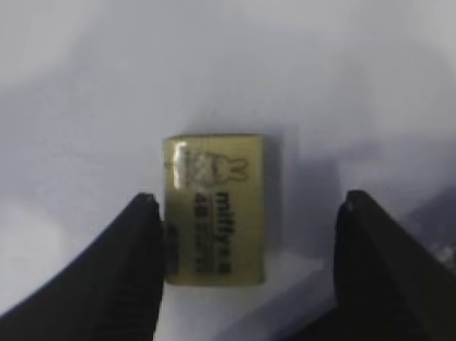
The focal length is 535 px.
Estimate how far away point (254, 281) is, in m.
0.11
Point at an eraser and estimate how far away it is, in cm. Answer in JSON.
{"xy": [216, 209], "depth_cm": 11.4}
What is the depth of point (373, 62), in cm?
12.2
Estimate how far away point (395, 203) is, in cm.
12.2
